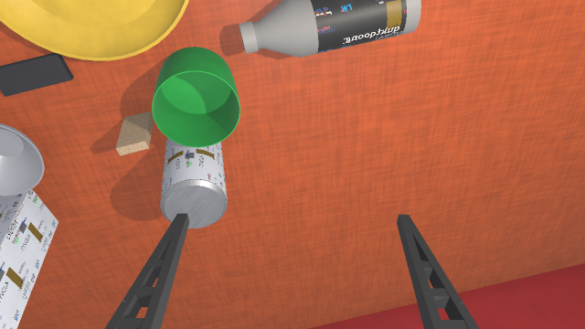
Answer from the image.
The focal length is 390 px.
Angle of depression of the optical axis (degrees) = 52
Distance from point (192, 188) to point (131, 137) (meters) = 0.10
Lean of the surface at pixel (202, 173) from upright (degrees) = 0
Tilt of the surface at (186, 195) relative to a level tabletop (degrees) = 0
